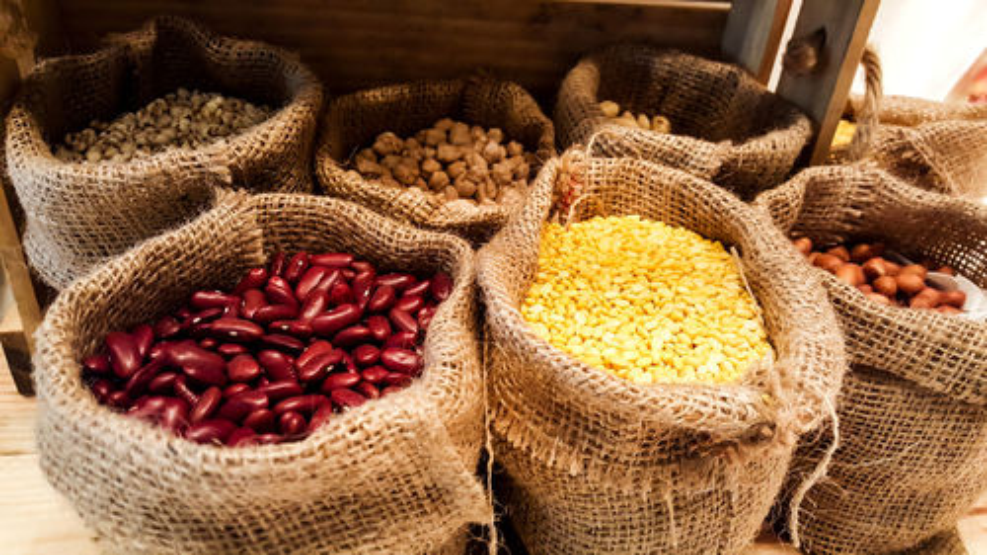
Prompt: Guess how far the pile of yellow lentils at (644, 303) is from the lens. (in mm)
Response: 403 mm

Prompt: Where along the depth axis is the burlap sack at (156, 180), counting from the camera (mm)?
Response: 395 mm

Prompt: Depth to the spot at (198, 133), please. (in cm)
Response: 45 cm

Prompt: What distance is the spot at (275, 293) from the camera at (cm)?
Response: 40 cm

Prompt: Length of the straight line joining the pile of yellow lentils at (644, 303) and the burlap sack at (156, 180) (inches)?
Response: 7 in

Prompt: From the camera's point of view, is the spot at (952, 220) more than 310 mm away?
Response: Yes

